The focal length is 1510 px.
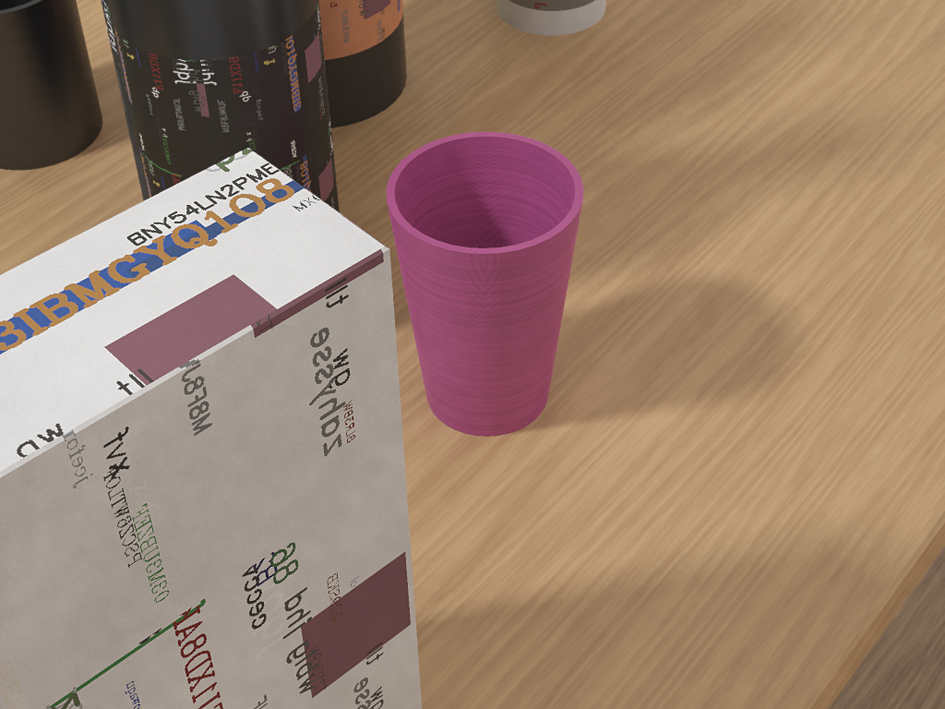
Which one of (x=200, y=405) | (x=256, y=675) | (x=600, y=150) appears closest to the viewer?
(x=200, y=405)

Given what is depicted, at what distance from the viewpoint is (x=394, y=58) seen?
0.76m

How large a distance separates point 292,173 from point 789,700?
0.868 feet

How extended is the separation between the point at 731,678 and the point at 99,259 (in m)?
0.28

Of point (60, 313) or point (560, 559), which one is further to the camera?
point (560, 559)

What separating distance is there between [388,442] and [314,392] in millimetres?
39

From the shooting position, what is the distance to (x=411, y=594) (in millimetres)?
447

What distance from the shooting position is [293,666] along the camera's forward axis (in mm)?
422

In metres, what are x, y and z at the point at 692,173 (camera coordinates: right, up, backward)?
(0.106, 0.087, -0.725)

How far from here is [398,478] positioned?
0.41 m

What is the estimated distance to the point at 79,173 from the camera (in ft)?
2.40

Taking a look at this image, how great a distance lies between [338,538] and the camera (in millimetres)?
404

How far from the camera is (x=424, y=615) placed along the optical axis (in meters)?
0.54

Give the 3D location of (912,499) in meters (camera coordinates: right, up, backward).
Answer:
(0.168, -0.055, -0.577)

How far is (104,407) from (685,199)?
43.8 centimetres

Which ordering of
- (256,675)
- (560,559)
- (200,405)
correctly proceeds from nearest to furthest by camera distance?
(200,405)
(256,675)
(560,559)

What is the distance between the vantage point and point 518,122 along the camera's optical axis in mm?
757

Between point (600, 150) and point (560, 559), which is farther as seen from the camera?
point (600, 150)

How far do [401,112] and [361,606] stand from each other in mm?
387

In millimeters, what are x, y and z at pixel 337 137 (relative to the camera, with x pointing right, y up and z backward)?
(-67, 108, -751)

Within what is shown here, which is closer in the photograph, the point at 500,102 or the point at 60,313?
the point at 60,313

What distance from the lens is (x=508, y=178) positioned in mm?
582

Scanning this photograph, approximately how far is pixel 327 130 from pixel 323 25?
0.14 m
